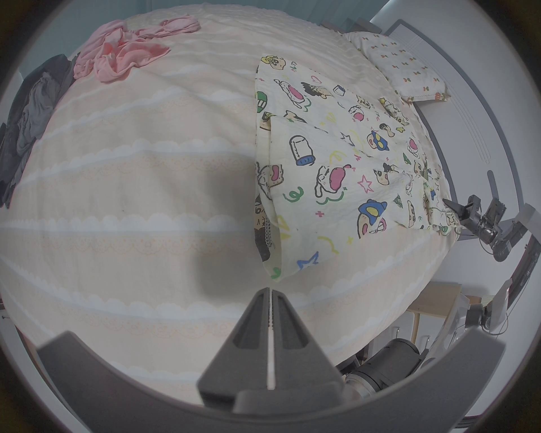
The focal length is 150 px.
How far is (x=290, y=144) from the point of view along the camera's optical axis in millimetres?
138

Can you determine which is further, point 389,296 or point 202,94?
point 389,296

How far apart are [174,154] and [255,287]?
0.473 feet

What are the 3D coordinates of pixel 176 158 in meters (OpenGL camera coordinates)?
(-0.088, 0.054, -0.118)

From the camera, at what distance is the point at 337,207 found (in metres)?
0.138

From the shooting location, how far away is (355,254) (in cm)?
15.7

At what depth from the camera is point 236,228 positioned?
0.124 m

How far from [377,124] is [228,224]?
0.353 m

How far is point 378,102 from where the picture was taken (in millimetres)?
278

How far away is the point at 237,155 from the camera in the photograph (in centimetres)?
13.5

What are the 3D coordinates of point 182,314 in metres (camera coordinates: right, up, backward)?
(-0.074, -0.084, -0.099)

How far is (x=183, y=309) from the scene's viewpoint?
100mm

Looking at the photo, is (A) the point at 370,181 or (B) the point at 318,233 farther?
(A) the point at 370,181

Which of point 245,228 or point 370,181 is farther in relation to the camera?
point 370,181

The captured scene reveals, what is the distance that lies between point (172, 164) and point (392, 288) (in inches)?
13.11

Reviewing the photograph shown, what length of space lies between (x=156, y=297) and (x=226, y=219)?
0.304 ft

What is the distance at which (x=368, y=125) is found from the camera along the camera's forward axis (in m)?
0.217

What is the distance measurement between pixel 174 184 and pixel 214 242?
6.3cm

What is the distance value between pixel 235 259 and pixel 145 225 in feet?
0.276

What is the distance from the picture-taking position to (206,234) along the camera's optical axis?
0.382 ft

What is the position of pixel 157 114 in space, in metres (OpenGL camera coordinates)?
(-0.126, 0.115, -0.117)
